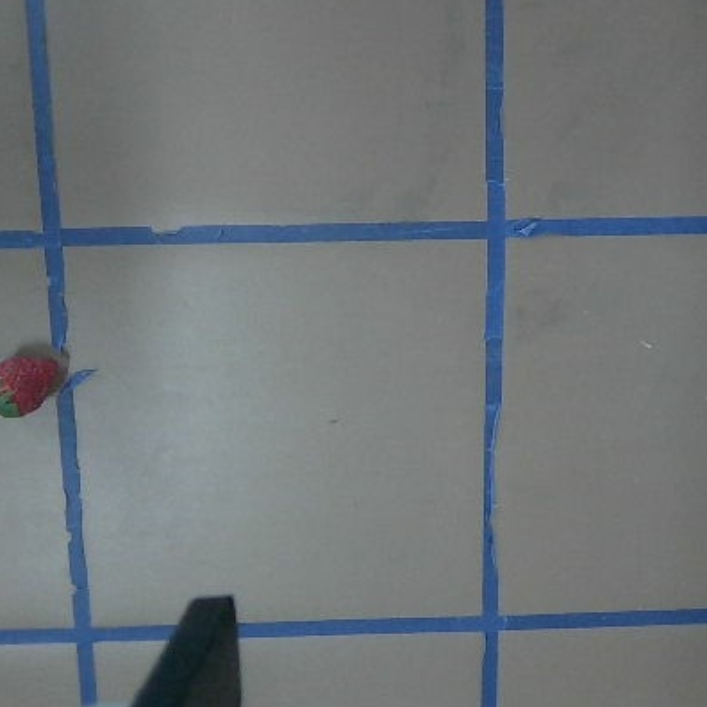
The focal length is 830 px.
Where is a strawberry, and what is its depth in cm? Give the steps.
Location: (20, 381)
Endpoints: (0, 363), (41, 400)
Size in the image = √((41 − 0)² + (400 − 363)²) = 55 px
Actual size ≈ 2.9 cm
Depth = focal length × actual size / size in the image = 830 × 2.9 / 55 = 43.8 cm
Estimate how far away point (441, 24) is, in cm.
44.4
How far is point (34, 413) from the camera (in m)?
0.466
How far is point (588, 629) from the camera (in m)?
0.500
